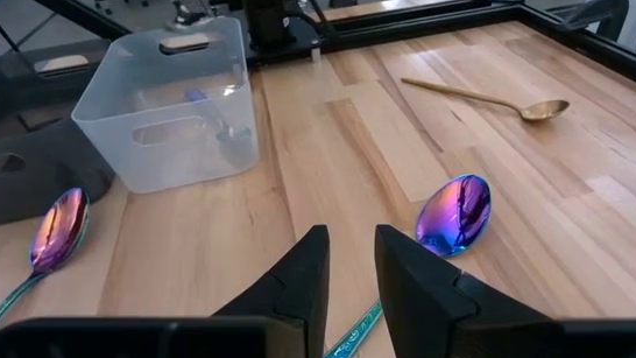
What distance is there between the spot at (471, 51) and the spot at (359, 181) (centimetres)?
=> ~29.4 cm
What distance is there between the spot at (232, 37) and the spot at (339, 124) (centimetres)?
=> ~18.2 cm
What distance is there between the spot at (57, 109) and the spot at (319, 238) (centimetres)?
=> ~50.1 cm
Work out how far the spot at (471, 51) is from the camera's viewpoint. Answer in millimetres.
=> That's 497 mm.
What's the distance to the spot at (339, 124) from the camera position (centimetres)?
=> Approximately 39.7 cm.
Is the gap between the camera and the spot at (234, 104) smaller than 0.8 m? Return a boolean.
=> True
